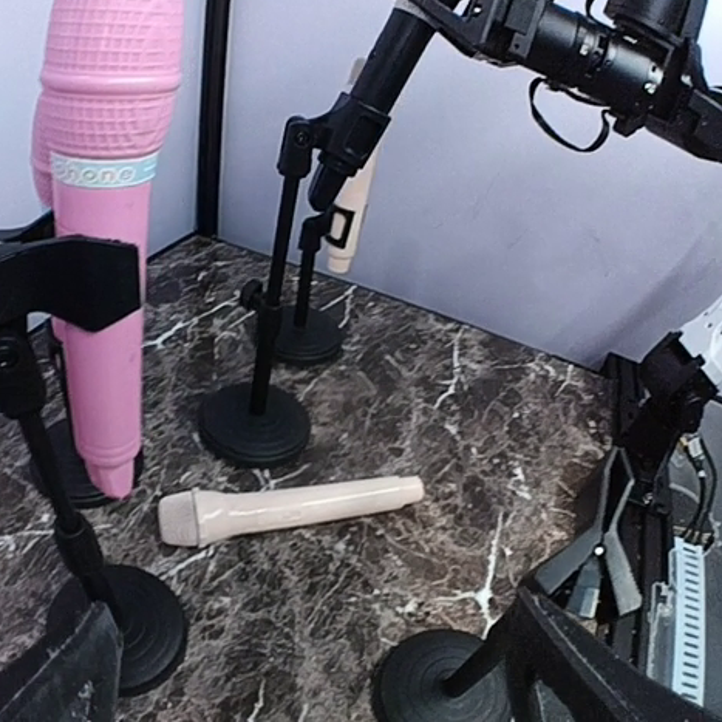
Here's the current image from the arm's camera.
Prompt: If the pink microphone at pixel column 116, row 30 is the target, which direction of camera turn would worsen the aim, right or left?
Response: Right

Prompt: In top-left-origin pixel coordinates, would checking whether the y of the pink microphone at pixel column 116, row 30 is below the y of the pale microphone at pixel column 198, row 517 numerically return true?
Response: Yes

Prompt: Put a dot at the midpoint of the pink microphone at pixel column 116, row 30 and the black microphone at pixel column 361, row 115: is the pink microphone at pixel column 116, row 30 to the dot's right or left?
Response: Left

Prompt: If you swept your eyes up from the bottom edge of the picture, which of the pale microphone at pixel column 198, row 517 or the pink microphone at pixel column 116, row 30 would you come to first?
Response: The pale microphone

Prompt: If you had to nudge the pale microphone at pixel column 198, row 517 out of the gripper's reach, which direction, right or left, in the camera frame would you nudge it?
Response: Left

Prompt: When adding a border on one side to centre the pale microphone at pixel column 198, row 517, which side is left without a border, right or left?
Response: Right

